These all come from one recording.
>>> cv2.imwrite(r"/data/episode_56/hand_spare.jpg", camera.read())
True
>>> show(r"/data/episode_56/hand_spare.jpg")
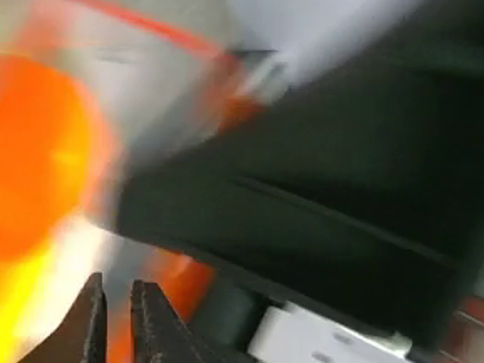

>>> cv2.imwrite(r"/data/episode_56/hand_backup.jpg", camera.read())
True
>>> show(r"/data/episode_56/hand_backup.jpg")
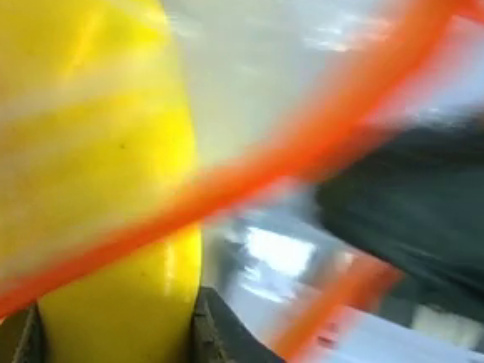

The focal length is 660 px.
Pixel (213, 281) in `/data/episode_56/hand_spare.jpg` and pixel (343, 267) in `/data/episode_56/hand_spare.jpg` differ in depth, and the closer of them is pixel (343, 267) in `/data/episode_56/hand_spare.jpg`.
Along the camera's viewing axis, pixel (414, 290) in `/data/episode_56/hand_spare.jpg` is 15.0 centimetres out.
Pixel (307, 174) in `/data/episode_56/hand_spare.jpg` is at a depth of 15.0 centimetres.
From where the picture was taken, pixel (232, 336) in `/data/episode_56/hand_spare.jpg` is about 38.7 centimetres away.
